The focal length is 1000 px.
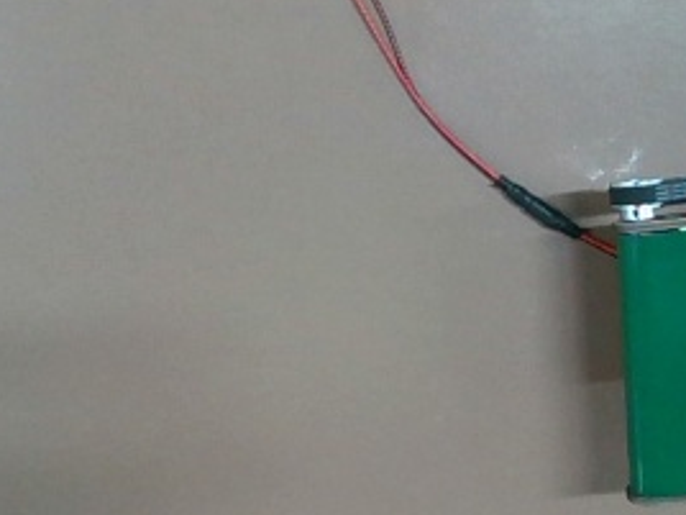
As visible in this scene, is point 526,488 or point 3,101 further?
point 526,488

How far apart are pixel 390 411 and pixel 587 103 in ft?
0.718

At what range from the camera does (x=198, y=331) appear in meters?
0.602

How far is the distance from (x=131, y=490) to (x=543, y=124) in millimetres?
337

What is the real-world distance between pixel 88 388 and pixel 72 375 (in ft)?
0.040

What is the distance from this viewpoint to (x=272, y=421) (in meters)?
0.611

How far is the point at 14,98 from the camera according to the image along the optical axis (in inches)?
22.90

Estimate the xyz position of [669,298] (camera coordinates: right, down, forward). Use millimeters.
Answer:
(176, 22, 538)

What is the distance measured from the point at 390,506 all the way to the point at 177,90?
0.285 m

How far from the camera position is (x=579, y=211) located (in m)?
0.598

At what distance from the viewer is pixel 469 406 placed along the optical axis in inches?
24.10

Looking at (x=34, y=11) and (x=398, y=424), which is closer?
(x=34, y=11)

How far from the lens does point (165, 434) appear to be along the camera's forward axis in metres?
0.610

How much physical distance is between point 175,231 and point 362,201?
113 mm

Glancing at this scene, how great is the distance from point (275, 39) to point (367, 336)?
185mm

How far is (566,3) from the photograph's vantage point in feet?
1.909

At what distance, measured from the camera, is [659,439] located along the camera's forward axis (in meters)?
0.547

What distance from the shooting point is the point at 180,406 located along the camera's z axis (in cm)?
60.8

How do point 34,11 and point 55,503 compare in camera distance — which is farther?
point 55,503

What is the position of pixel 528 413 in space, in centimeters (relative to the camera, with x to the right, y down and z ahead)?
(11.4, 9.7, 61.3)

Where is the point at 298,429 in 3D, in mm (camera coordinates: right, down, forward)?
(-28, 106, 611)
